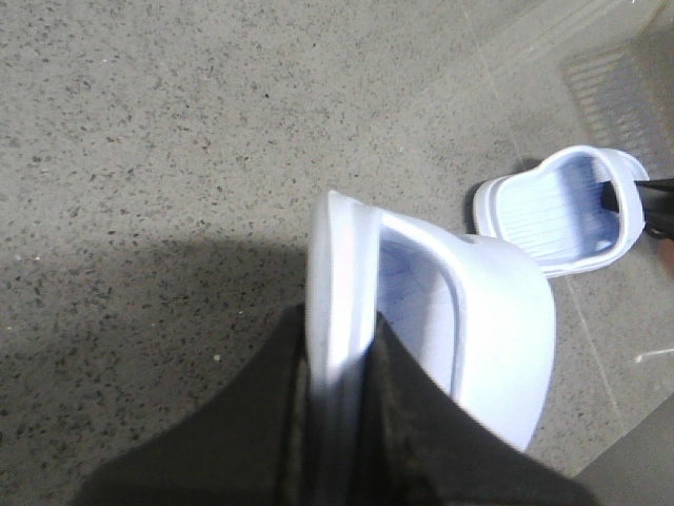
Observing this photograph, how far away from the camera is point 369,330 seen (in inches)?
4.30

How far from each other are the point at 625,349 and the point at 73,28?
47.9 centimetres

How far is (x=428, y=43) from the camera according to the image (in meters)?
0.439

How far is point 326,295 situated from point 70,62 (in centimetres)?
19.7

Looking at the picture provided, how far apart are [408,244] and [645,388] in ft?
1.374

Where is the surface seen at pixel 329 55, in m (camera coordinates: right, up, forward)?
(-0.006, 0.119, 0.355)

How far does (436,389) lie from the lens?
0.284ft

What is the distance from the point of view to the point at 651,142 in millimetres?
706

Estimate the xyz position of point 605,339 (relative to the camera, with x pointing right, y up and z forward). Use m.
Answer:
(0.228, -0.094, 0.444)

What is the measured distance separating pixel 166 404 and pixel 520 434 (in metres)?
0.137

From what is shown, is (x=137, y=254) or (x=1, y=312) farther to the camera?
(x=137, y=254)

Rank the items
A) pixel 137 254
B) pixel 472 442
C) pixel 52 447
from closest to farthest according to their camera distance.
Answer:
1. pixel 472 442
2. pixel 52 447
3. pixel 137 254

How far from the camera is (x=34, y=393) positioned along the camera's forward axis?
7.30 inches

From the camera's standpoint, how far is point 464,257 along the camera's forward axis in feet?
0.496

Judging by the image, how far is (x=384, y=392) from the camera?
0.084 metres

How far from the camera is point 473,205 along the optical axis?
391mm

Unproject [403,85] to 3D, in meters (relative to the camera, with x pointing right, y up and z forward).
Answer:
(0.050, 0.110, 0.395)

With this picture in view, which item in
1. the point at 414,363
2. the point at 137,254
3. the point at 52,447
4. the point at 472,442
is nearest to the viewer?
the point at 472,442

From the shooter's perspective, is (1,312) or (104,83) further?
(104,83)

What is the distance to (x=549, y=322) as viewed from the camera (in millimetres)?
171

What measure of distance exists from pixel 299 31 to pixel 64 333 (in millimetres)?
239

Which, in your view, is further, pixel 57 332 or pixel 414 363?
pixel 57 332

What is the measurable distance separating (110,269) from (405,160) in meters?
0.216
